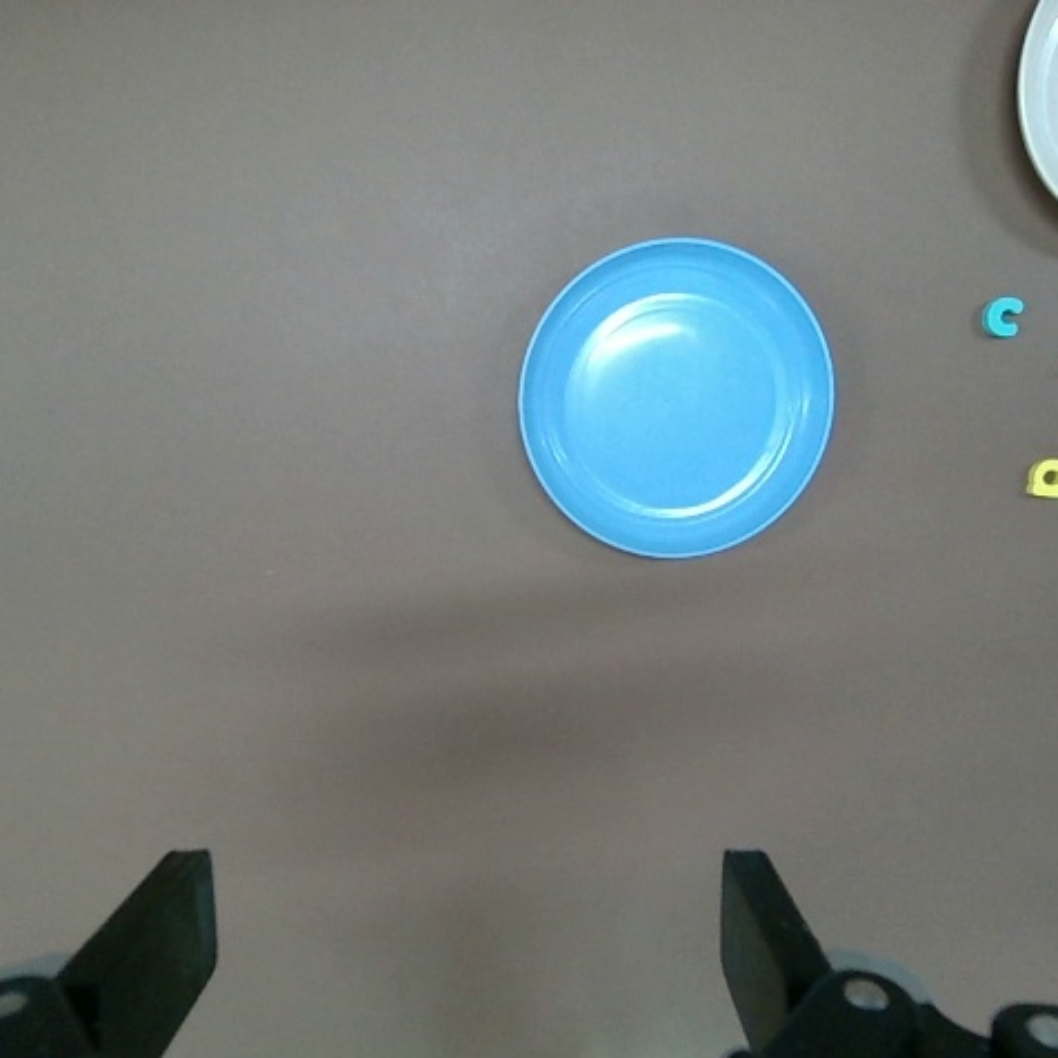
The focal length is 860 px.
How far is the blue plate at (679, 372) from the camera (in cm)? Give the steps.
Real size ≈ 19.7 cm
Edge pixels: (675, 238), (675, 556)
Size in the image = 556 − 238 = 318 px
Distance from the camera = focal length × real size / size in the image = 860 × 19.7 / 318 = 53.3 cm
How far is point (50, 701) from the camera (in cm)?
58.4
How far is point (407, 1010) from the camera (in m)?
0.623
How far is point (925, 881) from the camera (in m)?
0.612
